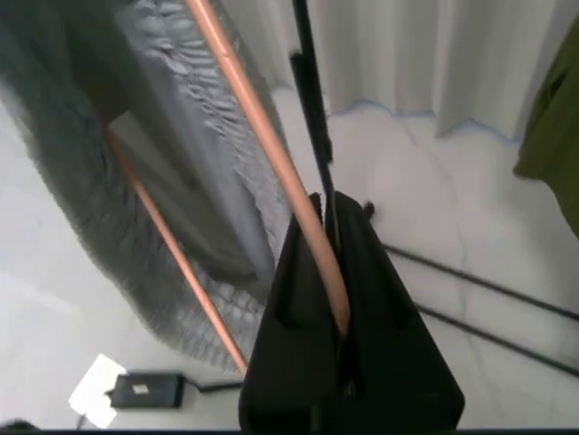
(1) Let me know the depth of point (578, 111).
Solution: ~57.2 cm
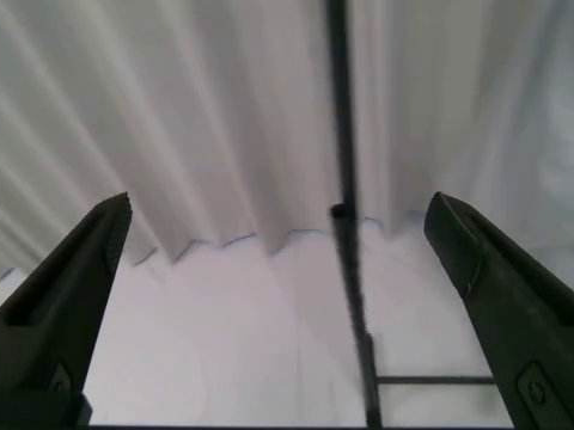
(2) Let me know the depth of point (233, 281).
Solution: ~134.0 cm
